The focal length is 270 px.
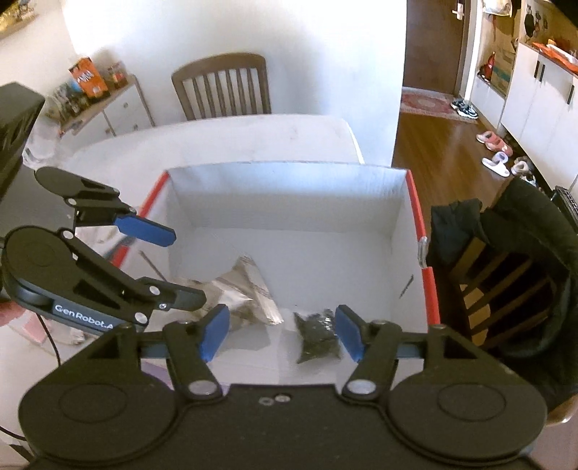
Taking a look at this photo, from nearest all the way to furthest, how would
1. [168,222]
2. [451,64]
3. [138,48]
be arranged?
[168,222] < [138,48] < [451,64]

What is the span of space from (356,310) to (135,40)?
4.715 ft

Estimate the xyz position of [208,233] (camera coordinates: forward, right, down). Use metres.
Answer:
(0.369, -0.106, -0.019)

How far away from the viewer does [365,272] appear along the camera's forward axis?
307mm

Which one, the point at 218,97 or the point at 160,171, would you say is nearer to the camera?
the point at 160,171

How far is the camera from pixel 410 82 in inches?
85.74

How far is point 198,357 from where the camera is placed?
0.228ft

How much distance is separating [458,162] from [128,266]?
200.9 centimetres

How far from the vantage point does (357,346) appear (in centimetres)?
9.6

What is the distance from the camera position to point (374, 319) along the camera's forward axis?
0.27 meters

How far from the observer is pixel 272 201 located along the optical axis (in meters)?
0.32

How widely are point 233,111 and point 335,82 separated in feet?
1.66

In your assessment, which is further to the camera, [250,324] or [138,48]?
[138,48]

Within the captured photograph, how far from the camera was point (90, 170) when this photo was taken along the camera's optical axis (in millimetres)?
557

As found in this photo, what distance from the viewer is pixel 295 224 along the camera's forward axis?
34.5 cm

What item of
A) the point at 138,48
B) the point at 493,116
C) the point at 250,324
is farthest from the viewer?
the point at 493,116

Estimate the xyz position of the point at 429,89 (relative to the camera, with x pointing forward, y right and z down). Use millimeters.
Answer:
(2191, 1549, -1680)

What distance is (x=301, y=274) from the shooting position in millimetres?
316

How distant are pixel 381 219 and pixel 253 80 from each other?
40.99 inches

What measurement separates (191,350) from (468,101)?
309.8 cm

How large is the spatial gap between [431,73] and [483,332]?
273.5 cm

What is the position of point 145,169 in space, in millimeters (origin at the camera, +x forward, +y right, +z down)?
(500, -294, -164)

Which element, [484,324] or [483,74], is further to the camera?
[483,74]
